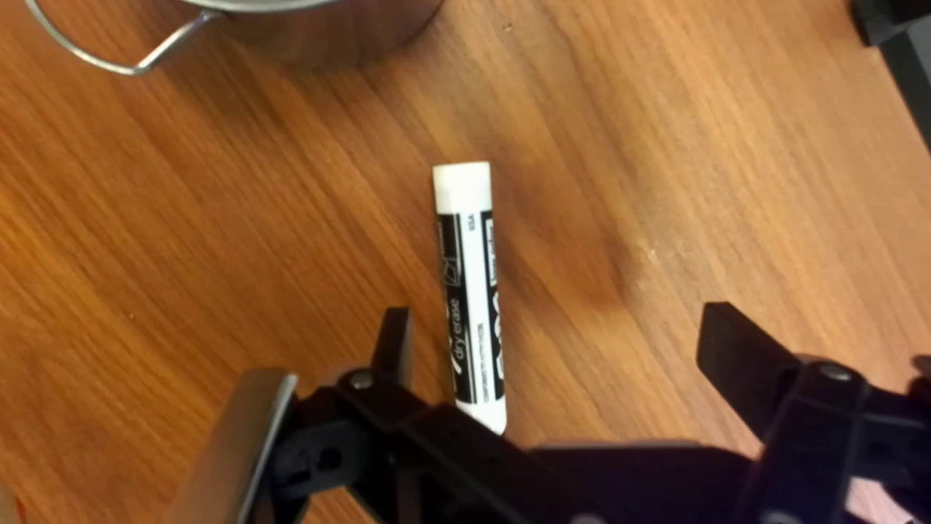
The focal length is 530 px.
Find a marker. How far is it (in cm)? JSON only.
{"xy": [460, 179], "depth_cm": 16.9}
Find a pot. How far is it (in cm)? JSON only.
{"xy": [318, 33], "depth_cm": 13.9}
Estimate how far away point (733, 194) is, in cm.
18.9
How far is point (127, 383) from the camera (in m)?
0.190
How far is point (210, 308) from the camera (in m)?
0.187
